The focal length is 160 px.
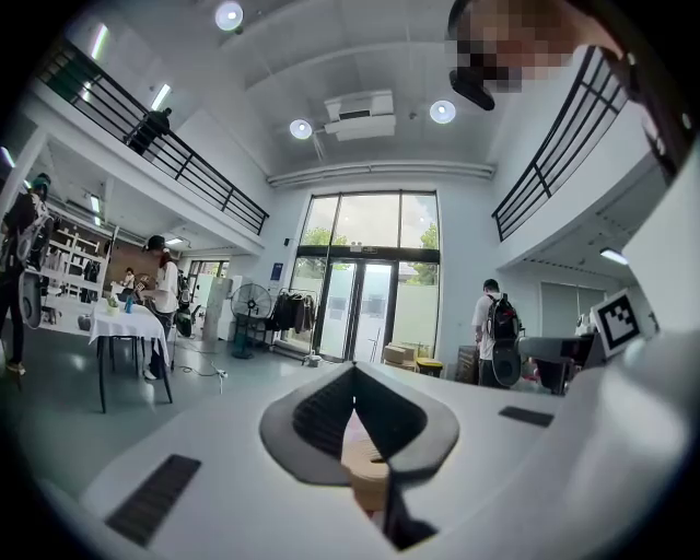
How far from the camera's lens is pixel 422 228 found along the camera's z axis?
3.695 metres

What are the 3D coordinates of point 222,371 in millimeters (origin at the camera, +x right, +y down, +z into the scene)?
(-1842, 1317, 1851)

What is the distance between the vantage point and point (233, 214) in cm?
357.1

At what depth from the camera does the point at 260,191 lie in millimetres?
4303

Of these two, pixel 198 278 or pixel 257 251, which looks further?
pixel 198 278

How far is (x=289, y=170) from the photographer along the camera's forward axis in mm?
4630

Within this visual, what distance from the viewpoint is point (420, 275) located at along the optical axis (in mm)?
3487

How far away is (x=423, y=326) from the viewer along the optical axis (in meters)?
3.215

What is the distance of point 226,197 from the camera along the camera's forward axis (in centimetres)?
322.8

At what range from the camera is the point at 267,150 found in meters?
3.945

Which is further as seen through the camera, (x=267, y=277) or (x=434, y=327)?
(x=267, y=277)

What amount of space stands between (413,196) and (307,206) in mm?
3017

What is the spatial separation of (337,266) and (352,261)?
395 millimetres

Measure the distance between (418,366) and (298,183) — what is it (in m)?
5.475

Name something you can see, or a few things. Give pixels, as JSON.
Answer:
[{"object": "box", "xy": [365, 466]}]

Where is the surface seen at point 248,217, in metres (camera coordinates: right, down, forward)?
(-2.834, -1.788, 4.031)

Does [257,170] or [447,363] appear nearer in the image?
[447,363]

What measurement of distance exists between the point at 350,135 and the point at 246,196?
3082 millimetres
